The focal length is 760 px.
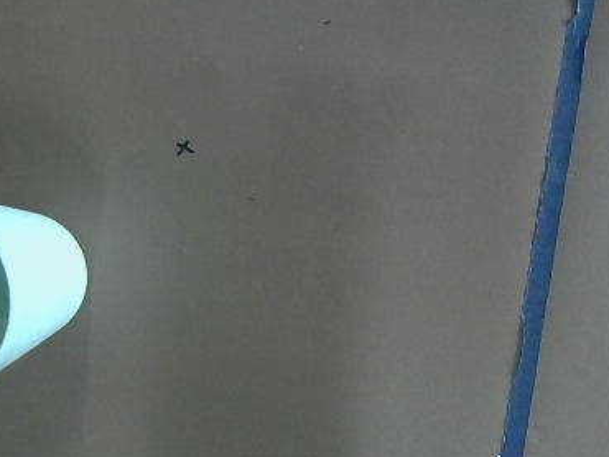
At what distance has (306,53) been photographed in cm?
33.9

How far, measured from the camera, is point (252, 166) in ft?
1.132

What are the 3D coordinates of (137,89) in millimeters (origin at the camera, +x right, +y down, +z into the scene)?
(-74, -62, 351)

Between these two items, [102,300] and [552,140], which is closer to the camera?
[552,140]

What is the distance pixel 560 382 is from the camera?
0.330 meters

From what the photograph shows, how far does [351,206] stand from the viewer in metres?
0.340

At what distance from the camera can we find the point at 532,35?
324 millimetres

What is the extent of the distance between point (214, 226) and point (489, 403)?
14.7cm

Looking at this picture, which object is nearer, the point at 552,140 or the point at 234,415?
the point at 552,140

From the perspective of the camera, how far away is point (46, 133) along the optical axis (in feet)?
1.174

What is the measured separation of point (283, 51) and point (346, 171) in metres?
0.060

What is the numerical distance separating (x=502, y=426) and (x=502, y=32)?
0.576 ft

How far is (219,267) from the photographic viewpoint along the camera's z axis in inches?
13.76

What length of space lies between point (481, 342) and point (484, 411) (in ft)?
0.103

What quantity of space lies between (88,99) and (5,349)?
12.6 centimetres

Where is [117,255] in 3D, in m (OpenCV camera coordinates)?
(-0.084, 0.012, 0.356)

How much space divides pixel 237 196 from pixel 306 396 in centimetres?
9.6

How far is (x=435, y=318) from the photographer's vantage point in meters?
0.337

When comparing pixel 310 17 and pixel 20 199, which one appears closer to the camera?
pixel 310 17

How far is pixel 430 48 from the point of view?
1.086 ft

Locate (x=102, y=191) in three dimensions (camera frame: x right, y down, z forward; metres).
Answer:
(-0.090, -0.017, 0.355)
